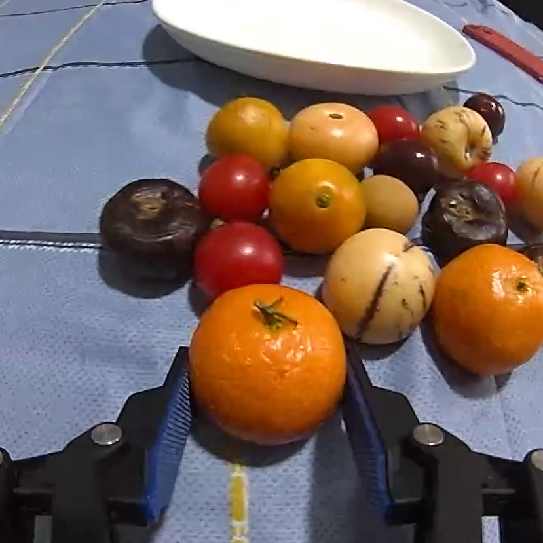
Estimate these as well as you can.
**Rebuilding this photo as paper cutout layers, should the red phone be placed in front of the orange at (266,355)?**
No.

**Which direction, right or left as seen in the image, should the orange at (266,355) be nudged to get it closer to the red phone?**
Right.

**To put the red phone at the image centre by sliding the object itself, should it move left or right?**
Left.

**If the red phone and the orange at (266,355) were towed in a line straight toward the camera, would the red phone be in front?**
No.

